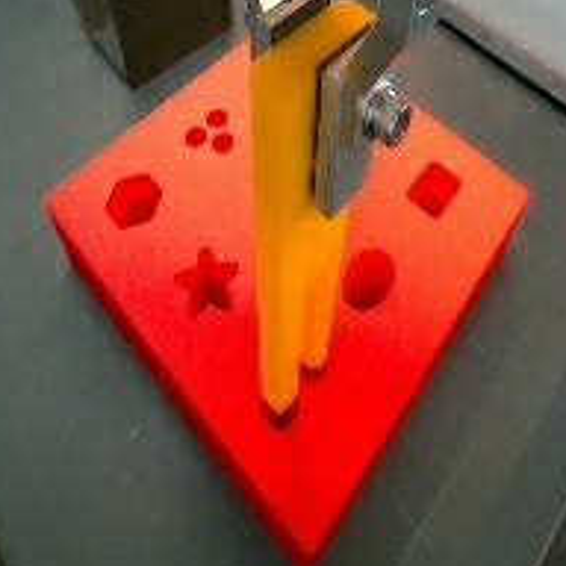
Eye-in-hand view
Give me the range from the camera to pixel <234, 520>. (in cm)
Around 26.0 cm.

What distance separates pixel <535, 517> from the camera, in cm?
Around 26.3 cm.

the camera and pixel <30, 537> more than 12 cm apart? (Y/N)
Y.

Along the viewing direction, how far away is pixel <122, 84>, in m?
Around 0.420 m.

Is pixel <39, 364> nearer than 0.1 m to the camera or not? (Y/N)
N.

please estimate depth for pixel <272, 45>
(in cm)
Around 11.8 cm.

